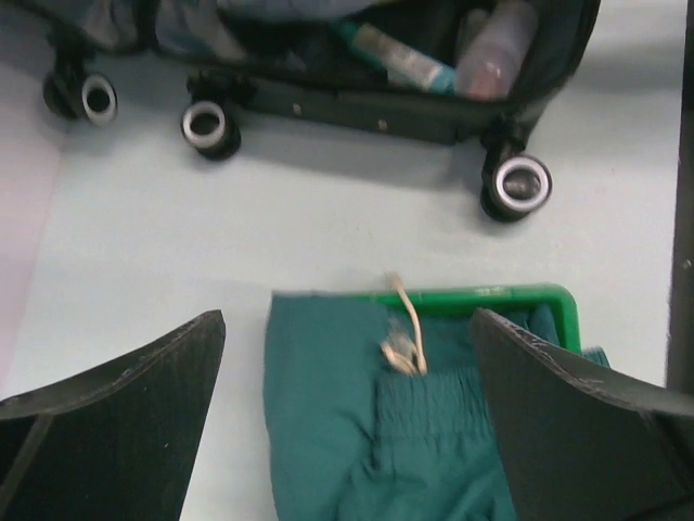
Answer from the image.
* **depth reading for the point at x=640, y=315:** 38.9 cm.
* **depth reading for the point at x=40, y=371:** 49.6 cm.
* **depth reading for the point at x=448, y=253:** 43.0 cm.
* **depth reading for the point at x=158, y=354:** 10.0 cm.
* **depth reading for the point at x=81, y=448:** 7.0 cm.
